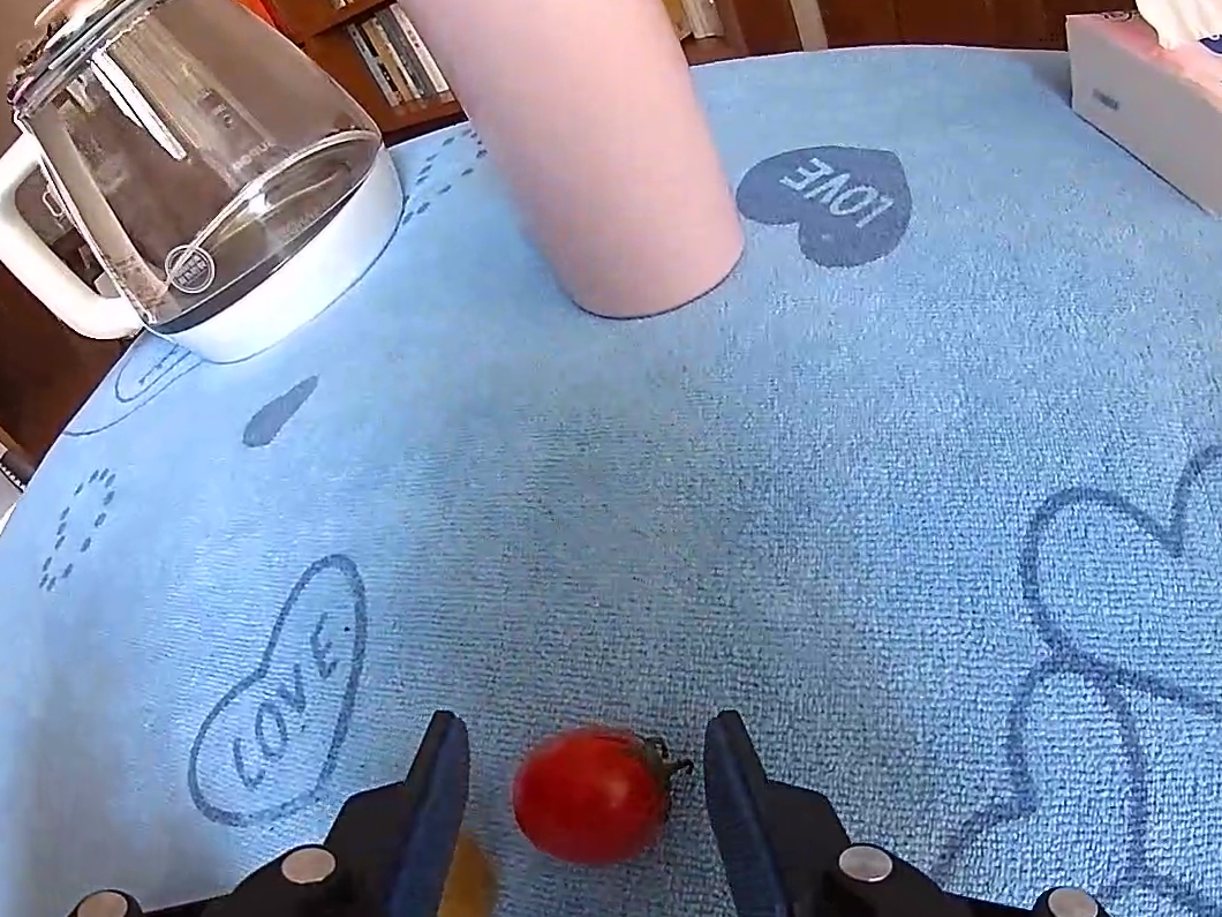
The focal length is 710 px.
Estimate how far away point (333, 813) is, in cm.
15.4
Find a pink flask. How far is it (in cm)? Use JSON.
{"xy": [578, 99], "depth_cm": 15.2}
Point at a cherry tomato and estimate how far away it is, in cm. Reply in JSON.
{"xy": [591, 794], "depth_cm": 11.4}
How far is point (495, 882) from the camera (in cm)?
13.2
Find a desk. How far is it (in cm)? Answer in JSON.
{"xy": [877, 515], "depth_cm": 14.2}
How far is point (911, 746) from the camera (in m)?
0.116
